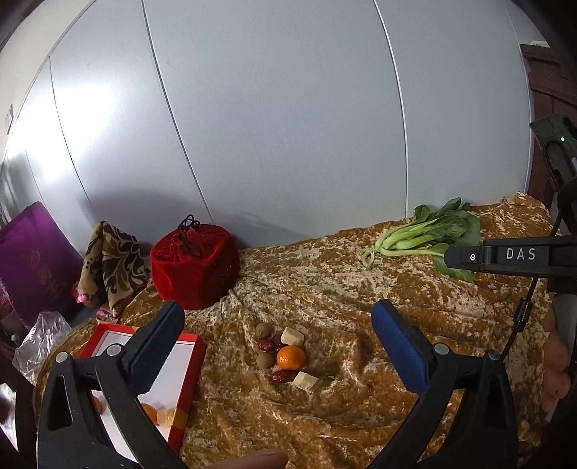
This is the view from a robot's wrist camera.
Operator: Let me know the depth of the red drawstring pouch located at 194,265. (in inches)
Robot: 12.8 in
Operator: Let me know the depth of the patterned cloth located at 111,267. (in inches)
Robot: 14.6 in
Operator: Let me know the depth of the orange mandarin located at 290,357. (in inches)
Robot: 9.0 in
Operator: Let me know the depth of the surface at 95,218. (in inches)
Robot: 19.4 in
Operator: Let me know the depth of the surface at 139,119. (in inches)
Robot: 13.0 in
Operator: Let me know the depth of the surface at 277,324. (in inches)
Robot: 11.5 in
